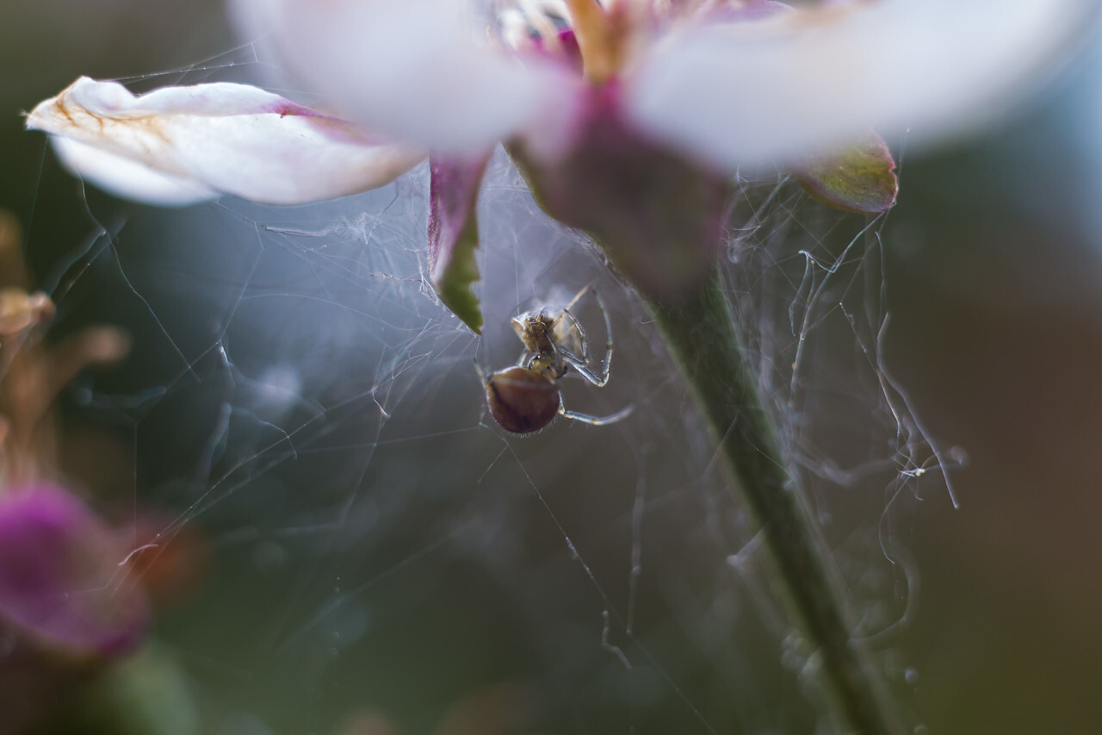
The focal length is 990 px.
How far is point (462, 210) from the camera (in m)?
0.03
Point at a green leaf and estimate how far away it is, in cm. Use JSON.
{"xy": [455, 235], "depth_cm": 2.7}
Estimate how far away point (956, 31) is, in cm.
2.4
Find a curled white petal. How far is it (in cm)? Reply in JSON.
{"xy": [212, 144], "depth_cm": 2.8}
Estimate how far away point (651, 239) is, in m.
0.03
